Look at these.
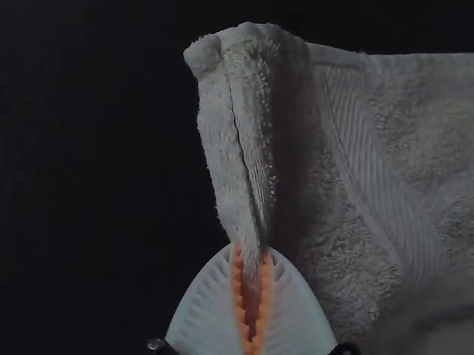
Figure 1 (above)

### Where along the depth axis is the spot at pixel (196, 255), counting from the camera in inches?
6.0 inches or so.

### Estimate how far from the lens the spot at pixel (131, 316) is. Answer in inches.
Somewhere near 5.6 inches.

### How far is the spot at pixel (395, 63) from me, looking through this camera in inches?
Approximately 8.6 inches.

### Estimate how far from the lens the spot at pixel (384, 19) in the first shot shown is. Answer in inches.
Maybe 8.0 inches.

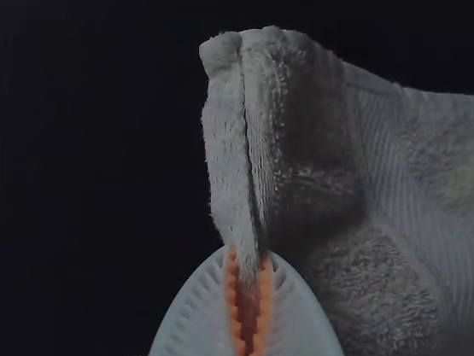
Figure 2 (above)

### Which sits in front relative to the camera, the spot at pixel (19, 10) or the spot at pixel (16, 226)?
Going with the spot at pixel (16, 226).

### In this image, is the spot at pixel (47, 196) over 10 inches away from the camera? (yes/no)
No

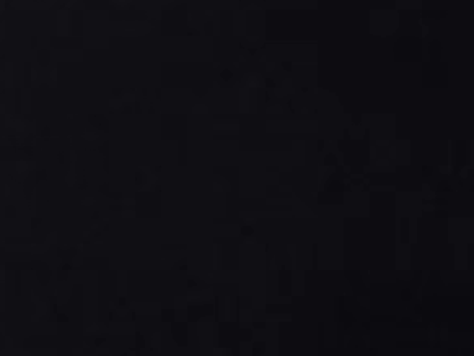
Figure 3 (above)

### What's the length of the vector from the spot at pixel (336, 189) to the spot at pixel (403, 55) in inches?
approx 1.9 inches

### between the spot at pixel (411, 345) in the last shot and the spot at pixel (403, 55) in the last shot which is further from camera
That's the spot at pixel (403, 55) in the last shot.

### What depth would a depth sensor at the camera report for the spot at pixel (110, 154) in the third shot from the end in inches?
That's 6.4 inches.

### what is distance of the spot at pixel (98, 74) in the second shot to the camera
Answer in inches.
Maybe 8.7 inches.

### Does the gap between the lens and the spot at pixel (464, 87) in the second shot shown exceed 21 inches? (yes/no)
No

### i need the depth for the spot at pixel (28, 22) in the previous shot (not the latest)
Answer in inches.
That's 9.2 inches.

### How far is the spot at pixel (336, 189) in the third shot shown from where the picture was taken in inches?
Around 9.0 inches.

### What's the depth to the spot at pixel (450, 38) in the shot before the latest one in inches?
Roughly 9.3 inches from the viewpoint.

